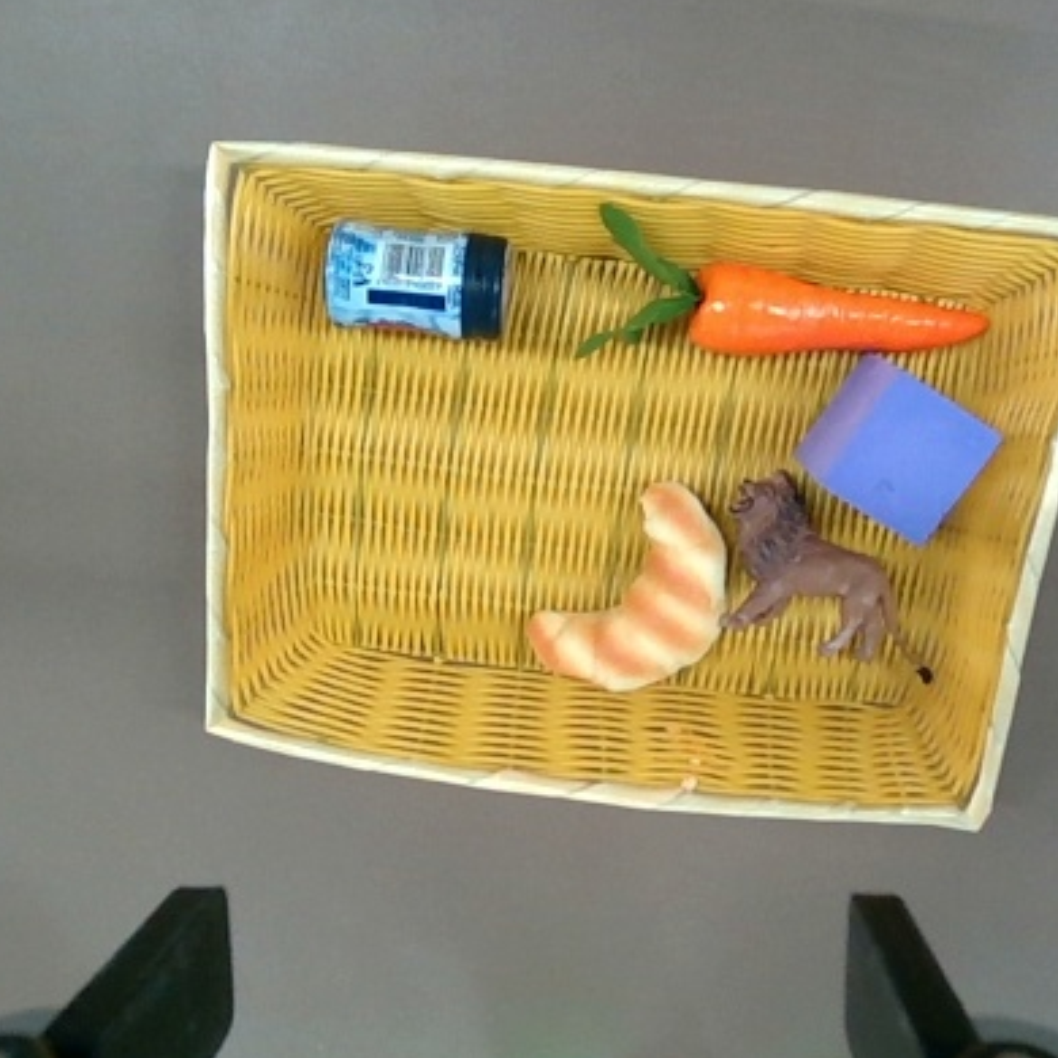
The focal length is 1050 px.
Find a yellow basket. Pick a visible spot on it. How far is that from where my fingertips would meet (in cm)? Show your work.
Where the fingertips would meet: at (550, 918), depth ≈ 16.4 cm
Yellow basket: at (248, 560), depth ≈ 50.1 cm
Forward = object depth - fingertip depth = 50.1 - 16.4 = 33.7 cm
Right of the fingertips ≈ -16.7 cm
Down from the fingertips ≈ -4.8 cm
Total distance = √(forward² + right² + down²) = √(33.7² + (-16.7)² + (-4.8)²) = 37.9 cm
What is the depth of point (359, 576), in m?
0.549
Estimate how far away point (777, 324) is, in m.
0.475
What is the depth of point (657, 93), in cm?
48.3
